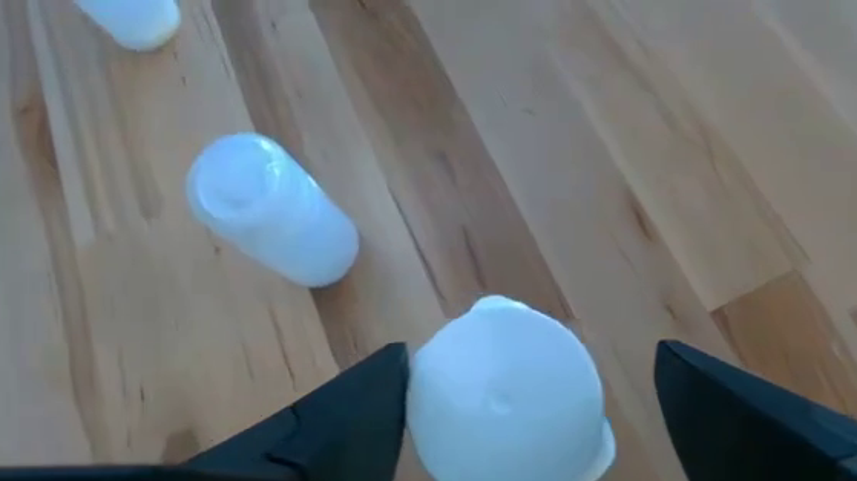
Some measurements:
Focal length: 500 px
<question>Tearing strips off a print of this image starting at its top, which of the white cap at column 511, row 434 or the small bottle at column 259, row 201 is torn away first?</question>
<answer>the small bottle</answer>
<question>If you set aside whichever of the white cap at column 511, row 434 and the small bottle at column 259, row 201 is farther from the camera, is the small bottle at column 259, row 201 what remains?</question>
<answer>no</answer>
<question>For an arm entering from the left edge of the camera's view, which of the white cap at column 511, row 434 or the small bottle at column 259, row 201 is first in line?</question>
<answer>the small bottle</answer>
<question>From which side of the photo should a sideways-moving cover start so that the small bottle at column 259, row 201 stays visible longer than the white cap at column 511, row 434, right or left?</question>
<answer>right</answer>
